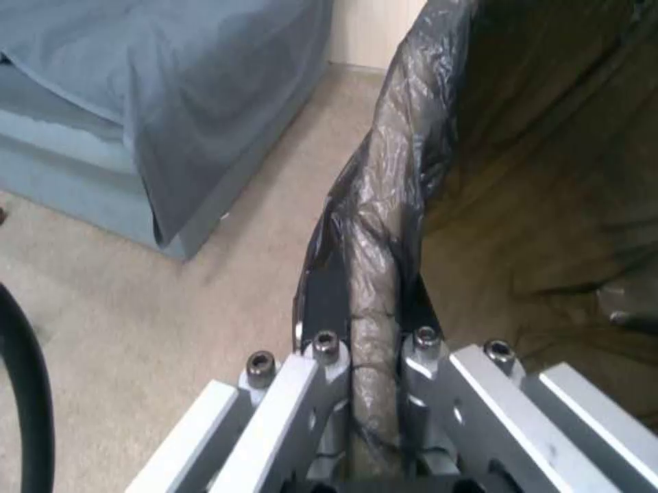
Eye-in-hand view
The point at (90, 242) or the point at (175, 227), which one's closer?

The point at (175, 227)

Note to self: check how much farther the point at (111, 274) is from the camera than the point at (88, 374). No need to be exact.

123 millimetres

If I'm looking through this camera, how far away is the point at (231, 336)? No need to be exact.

587 millimetres

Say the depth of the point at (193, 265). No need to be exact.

693 millimetres

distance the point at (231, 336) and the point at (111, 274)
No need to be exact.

292 millimetres

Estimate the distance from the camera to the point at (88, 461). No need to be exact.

474 millimetres

